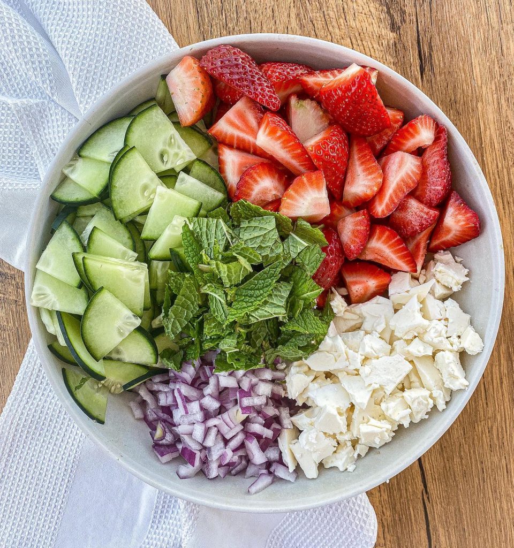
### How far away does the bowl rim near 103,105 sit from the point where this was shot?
36.1 cm.

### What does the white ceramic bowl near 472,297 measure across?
About 22.9 cm.

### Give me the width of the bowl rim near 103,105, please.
About 22.8 cm across.

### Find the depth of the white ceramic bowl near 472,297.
The depth is 37.3 cm.

